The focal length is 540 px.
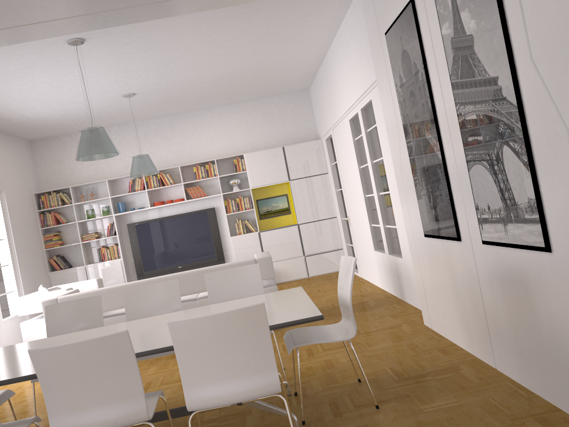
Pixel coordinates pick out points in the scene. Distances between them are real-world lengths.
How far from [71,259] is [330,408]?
304 inches

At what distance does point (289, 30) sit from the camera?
664 cm

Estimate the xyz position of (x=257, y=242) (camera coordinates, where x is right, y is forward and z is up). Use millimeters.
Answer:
(-504, 9918, -526)

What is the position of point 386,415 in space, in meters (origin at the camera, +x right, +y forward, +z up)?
(0.62, 3.29, -1.22)

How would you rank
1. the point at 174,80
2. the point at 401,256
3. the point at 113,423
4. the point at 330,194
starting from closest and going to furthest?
the point at 113,423 < the point at 401,256 < the point at 174,80 < the point at 330,194

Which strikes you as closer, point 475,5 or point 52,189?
point 475,5

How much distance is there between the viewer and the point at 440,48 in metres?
3.56

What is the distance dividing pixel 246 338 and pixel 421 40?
8.18 ft

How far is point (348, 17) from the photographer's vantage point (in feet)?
21.0

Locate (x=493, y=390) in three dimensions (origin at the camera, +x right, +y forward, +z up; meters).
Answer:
(1.29, 3.35, -1.09)

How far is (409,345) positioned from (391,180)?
2.00m

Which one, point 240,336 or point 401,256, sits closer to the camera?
point 240,336

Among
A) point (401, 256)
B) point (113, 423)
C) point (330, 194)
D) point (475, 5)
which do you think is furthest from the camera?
point (330, 194)

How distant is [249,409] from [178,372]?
1.55 m

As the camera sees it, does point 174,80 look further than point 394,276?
Yes

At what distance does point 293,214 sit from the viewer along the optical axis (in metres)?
10.3

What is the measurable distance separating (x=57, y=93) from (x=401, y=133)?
16.5ft

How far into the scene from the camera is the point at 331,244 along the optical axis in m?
10.0

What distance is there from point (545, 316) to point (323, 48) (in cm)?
570

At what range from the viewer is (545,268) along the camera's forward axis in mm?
2818

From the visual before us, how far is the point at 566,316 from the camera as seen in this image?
2.71 metres

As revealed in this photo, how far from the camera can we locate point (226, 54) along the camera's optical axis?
7.14 metres

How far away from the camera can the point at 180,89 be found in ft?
27.7
